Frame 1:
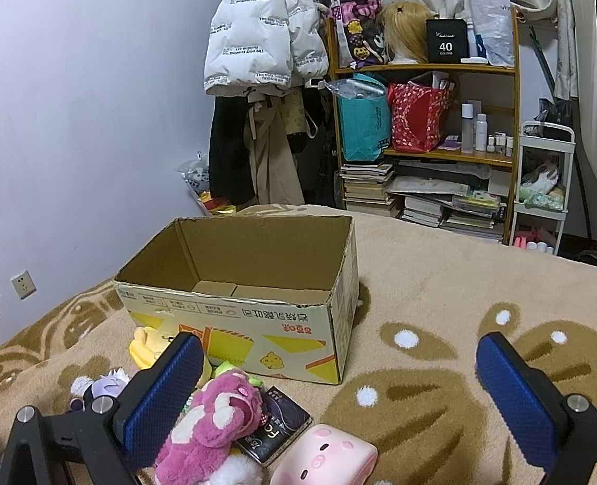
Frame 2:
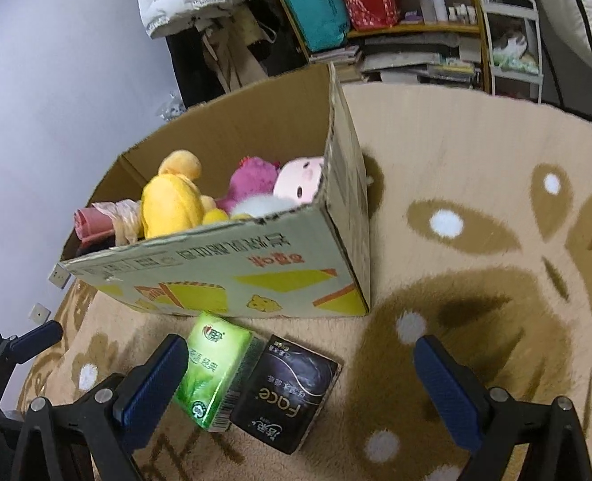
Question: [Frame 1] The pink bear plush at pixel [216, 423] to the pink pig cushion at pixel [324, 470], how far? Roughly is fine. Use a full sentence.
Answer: The estimated distance from the pink pig cushion at pixel [324, 470] to the pink bear plush at pixel [216, 423] is 8cm.

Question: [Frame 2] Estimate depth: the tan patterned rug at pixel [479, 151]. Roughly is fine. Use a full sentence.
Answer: The depth of the tan patterned rug at pixel [479, 151] is 22cm.

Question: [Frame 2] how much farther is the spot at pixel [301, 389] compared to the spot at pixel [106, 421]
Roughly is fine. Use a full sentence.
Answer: Compared with the spot at pixel [106, 421], the spot at pixel [301, 389] is farther from the lens by 9cm.

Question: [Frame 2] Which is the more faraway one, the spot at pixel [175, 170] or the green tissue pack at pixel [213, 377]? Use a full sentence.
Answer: Of the spot at pixel [175, 170] and the green tissue pack at pixel [213, 377], the more remote from the camera is the spot at pixel [175, 170].

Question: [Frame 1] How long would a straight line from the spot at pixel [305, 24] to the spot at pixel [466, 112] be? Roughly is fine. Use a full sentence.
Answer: The spot at pixel [466, 112] lies at a distance from the spot at pixel [305, 24] of about 65cm.

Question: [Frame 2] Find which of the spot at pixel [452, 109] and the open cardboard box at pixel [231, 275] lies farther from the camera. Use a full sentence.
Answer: Seen from the camera, of the spot at pixel [452, 109] and the open cardboard box at pixel [231, 275] the further one is the spot at pixel [452, 109].

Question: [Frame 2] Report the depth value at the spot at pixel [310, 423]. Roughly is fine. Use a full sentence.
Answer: The estimated depth of the spot at pixel [310, 423] from the camera is 13cm.

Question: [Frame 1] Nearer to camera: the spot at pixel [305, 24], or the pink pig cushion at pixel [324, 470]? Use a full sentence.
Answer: For the spot at pixel [305, 24] versus the pink pig cushion at pixel [324, 470], closer to the camera is the pink pig cushion at pixel [324, 470].

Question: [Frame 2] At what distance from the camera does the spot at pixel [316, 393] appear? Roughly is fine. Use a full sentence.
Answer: The camera depth at the spot at pixel [316, 393] is 14cm.

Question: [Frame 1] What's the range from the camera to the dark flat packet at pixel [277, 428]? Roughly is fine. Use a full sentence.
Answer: Relative to the camera, the dark flat packet at pixel [277, 428] sits at a depth of 24cm.

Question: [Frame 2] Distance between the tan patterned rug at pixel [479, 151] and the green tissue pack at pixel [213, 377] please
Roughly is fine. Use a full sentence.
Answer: In the real scene, the tan patterned rug at pixel [479, 151] and the green tissue pack at pixel [213, 377] are separated by 30cm, point to point.

